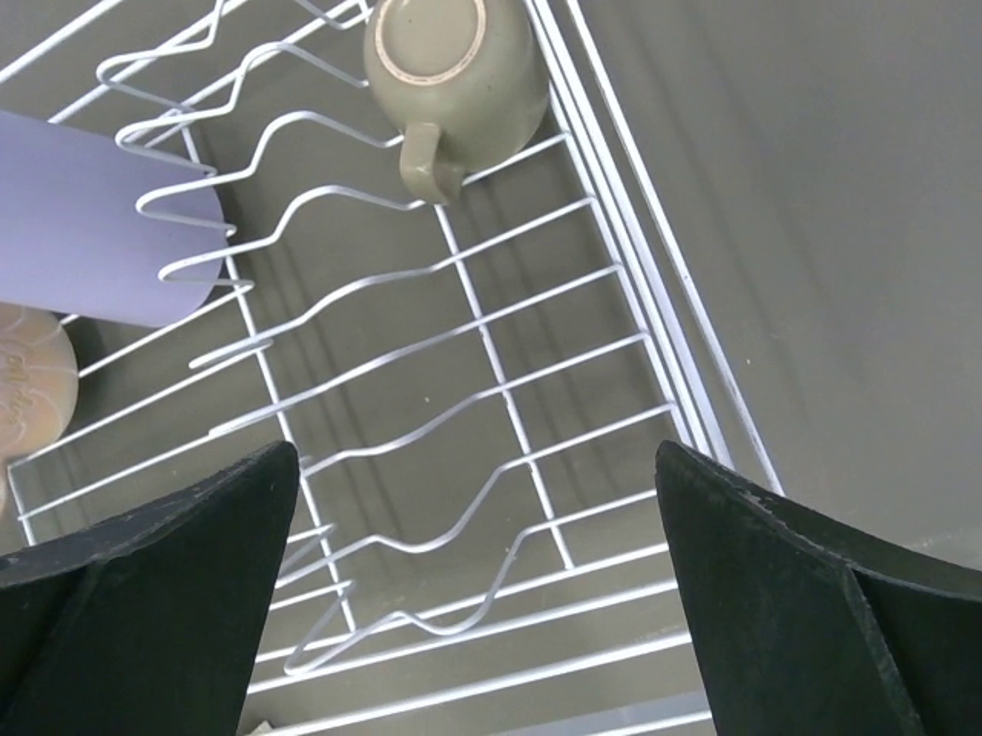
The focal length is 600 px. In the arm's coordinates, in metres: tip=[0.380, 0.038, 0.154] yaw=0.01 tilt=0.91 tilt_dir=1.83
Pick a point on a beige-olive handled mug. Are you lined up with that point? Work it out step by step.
Beige-olive handled mug: pixel (454, 69)
Going straight down, the gripper lands at: (564, 417)
Offset right in the image ≈ -0.022 m
Offset up in the image ≈ 0.120 m
Image right, in the arm's axes = (cos(yaw), sin(yaw)) = (cos(0.01), sin(0.01)) = (1.000, 0.010)
Image up, in the arm's axes = (-sin(yaw), cos(yaw)) = (-0.010, 1.000)
Move = offset right × image right + offset up × image up = -0.022 × (1.000, 0.010) + 0.120 × (-0.010, 1.000) = (-0.023, 0.120) m
Goal = tip + move = (0.380, 0.038) + (-0.023, 0.120) = (0.357, 0.158) m
Length of the move = √((-0.023)² + 0.120²) = 0.122 m
Lined up (within 0.02 m)? 0.122 ≥ 0.02, so no
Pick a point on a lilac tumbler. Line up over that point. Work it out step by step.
Lilac tumbler: pixel (77, 215)
Going straight down, the gripper lands at: (564, 417)
Offset right in the image ≈ -0.170 m
Offset up in the image ≈ 0.080 m
Image right, in the arm's axes = (cos(yaw), sin(yaw)) = (cos(0.01), sin(0.01)) = (1.000, 0.010)
Image up, in the arm's axes = (-sin(yaw), cos(yaw)) = (-0.010, 1.000)
Move = offset right × image right + offset up × image up = -0.170 × (1.000, 0.010) + 0.080 × (-0.010, 1.000) = (-0.171, 0.078) m
Goal = tip + move = (0.380, 0.038) + (-0.171, 0.078) = (0.209, 0.116) m
Length of the move = √((-0.171)² + 0.078²) = 0.188 m
Already lined up (within 0.02 m)? 0.188 ≥ 0.02, so no
